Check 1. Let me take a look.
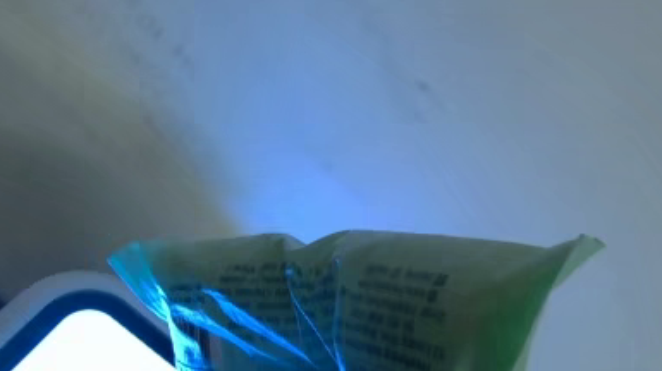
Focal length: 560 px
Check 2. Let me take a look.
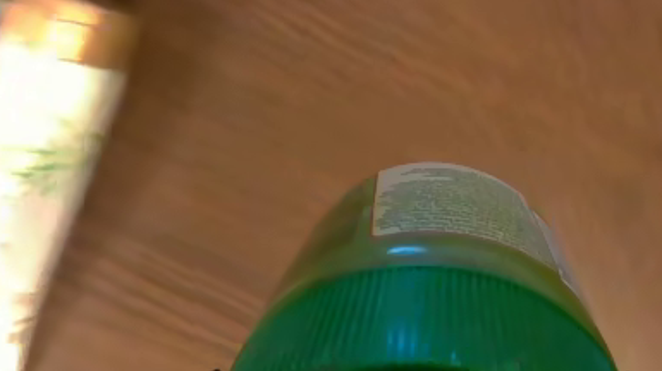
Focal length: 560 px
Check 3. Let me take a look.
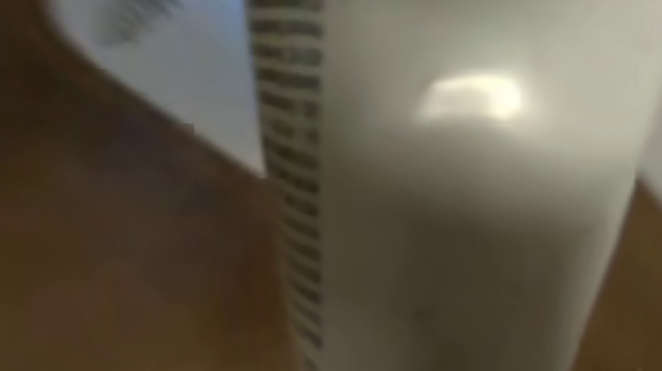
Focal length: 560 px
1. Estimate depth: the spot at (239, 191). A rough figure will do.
Depth: 0.19 m.
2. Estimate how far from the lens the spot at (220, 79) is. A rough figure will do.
That's 0.15 m.
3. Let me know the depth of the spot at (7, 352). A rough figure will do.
That's 0.15 m.
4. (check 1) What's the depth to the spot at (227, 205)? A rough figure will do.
Maybe 0.22 m.
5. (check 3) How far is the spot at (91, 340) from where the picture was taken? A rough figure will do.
The camera is 0.16 m from the spot at (91, 340).
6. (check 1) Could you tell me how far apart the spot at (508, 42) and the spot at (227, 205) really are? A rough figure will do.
Straight line: 0.12 m.
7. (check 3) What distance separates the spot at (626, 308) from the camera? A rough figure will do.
Its depth is about 0.27 m.
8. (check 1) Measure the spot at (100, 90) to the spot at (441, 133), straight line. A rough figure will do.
Just about 0.12 m.
